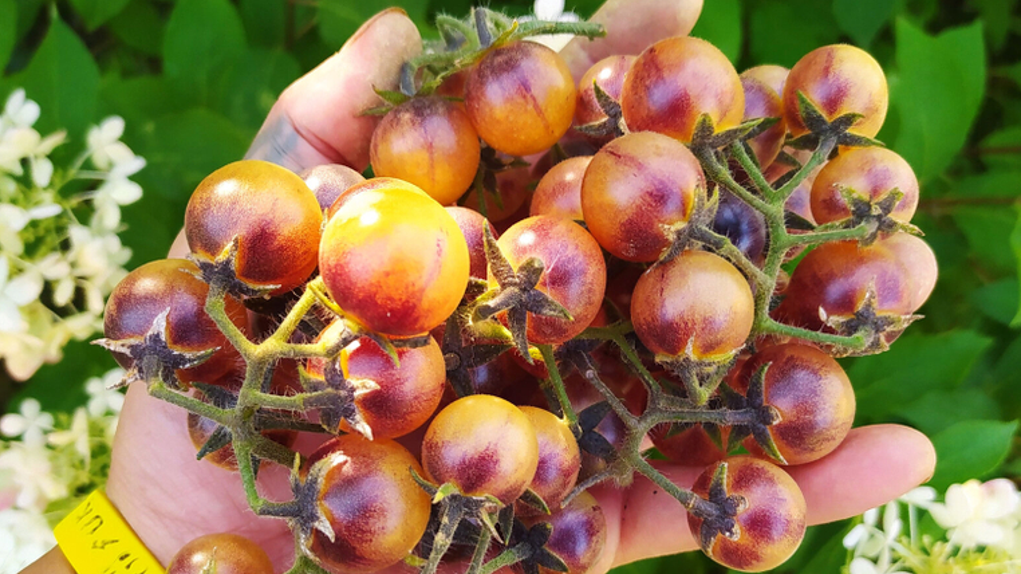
How wide is the yellow-orange tomato at pixel (394, 260), so I know how far to open the claw in cm? Leave out the unit.
2.5

The yellow-orange tomato at pixel (394, 260) is how far from the camera in cm? Leave out the unit.
18.1

